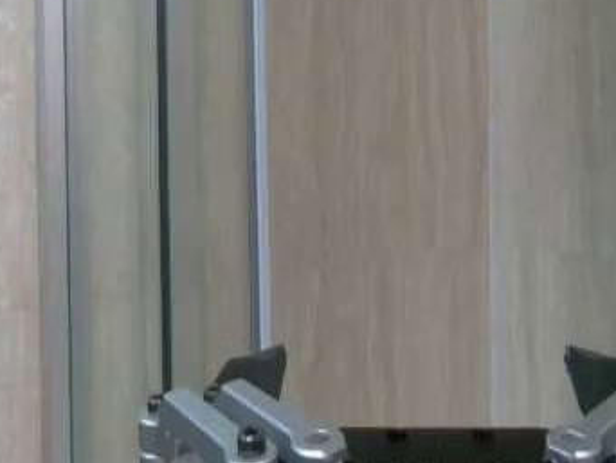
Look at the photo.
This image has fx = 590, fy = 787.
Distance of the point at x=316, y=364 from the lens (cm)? 102.3 centimetres.
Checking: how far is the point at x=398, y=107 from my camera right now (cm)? 108.8 centimetres.
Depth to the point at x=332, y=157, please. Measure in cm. 102.2 centimetres.
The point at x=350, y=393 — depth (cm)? 106.2 centimetres.
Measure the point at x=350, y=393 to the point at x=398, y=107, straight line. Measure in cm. 40.3 centimetres.
